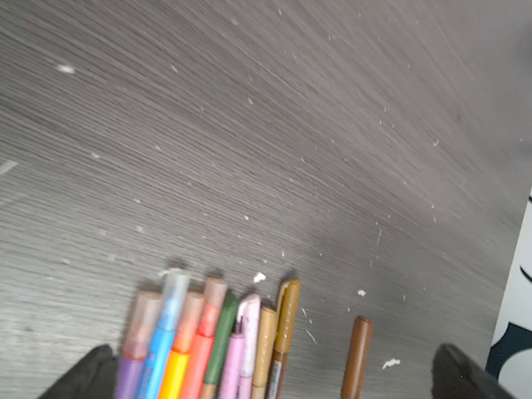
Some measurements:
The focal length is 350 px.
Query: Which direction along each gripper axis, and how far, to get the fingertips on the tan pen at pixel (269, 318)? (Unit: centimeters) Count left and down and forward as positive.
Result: [-0.3, +13.9, +13.7]
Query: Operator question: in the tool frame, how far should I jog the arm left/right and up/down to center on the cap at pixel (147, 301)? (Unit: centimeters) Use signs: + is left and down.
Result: [+7.4, +8.1]
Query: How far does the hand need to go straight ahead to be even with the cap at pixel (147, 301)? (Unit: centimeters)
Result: 9.8
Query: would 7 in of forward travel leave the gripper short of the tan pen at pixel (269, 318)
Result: No
